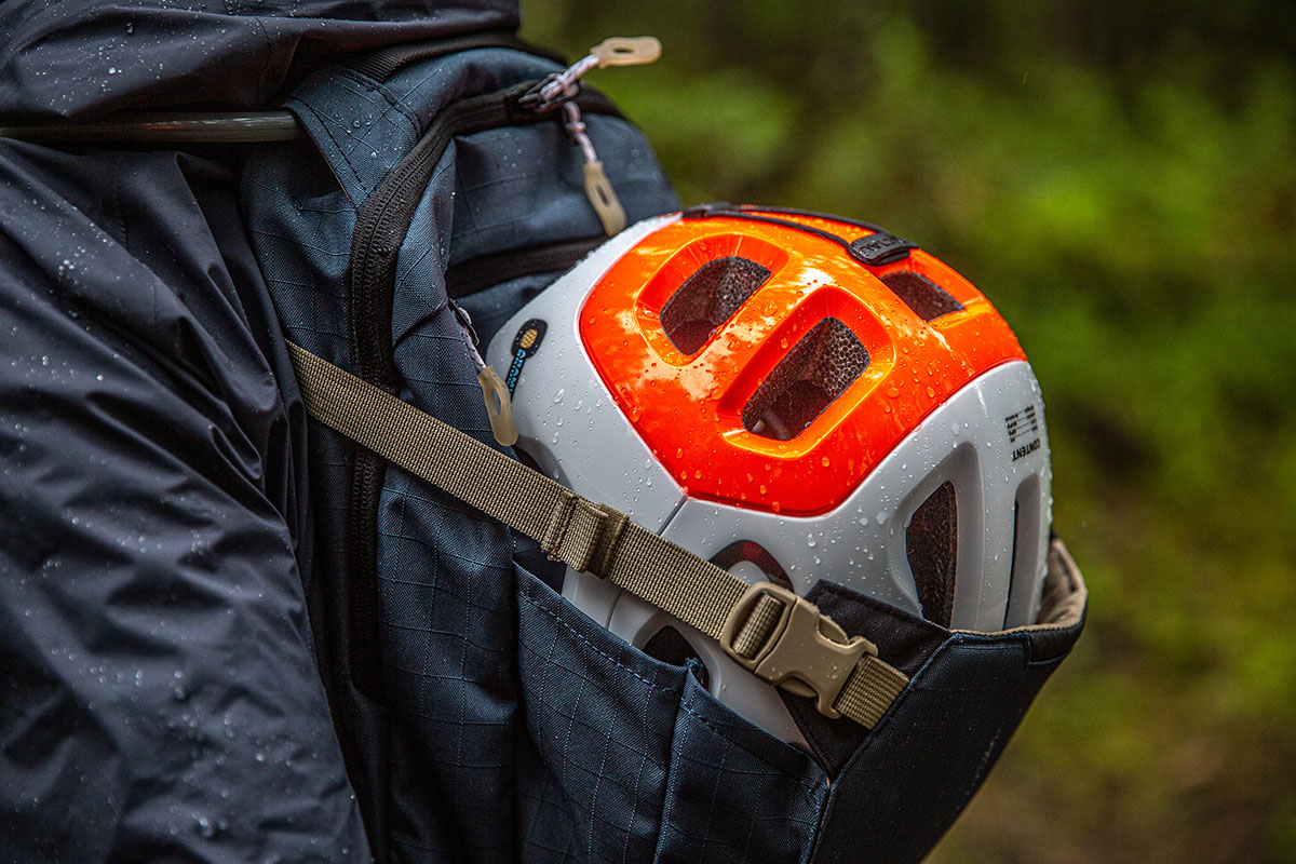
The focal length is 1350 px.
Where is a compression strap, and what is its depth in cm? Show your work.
Location: (615, 550)
Edges: (287, 348), (889, 700)
Size in pixels = sqrt((889 - 287)^2 + (700 - 348)^2) = 697 px
True size ≈ 29.9 cm
Depth = focal length * true size / size in pixels = 1350 * 29.9 / 697 = 57.9 cm
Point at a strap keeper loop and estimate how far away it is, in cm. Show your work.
Location: (584, 535)
Edges: (544, 532), (620, 537)
Size in pixels = sqrt((620 - 544)^2 + (537 - 532)^2) = 76 px
True size ≈ 3.3 cm
Depth = focal length * true size / size in pixels = 1350 * 3.3 / 76 = 58.6 cm
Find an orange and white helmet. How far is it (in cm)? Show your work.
Location: (786, 422)
Edges: (511, 322), (1048, 520)
Size in pixels = sqrt((1048 - 511)^2 + (520 - 322)^2) = 572 px
True size ≈ 26.0 cm
Depth = focal length * true size / size in pixels = 1350 * 26.0 / 572 = 61.4 cm
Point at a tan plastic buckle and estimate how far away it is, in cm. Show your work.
Location: (796, 647)
Edges: (733, 606), (848, 677)
Size in pixels = sqrt((848 - 733)^2 + (677 - 606)^2) = 135 px
True size ≈ 5.7 cm
Depth = focal length * true size / size in pixels = 1350 * 5.7 / 135 = 57.0 cm
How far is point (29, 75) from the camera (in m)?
0.528
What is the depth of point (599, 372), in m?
0.614
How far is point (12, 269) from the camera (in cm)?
50.5
